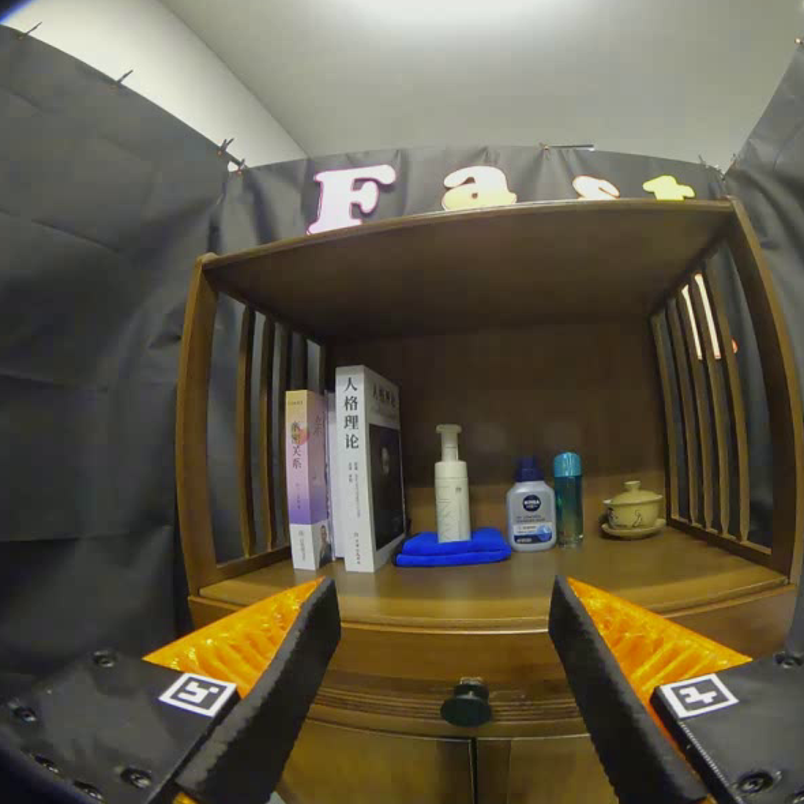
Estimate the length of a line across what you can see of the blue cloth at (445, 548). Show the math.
Physical size ~ 12.4 cm
Endpoints: (400, 552), (506, 543)
Apparent size = sqrt((506 - 400)**2 + (552 - 543)**2) = 106 px
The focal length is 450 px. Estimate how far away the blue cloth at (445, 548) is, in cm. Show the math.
Depth = focal length * physical size / apparent size = 450 * 12.4 / 106 = 52.6 cm
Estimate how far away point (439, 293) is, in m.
0.534
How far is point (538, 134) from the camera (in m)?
2.700
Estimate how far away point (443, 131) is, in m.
2.818
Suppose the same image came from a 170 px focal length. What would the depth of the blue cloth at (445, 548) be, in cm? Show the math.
Depth = focal length * physical size / apparent size = 170 * 12.4 / 106 = 19.9 cm
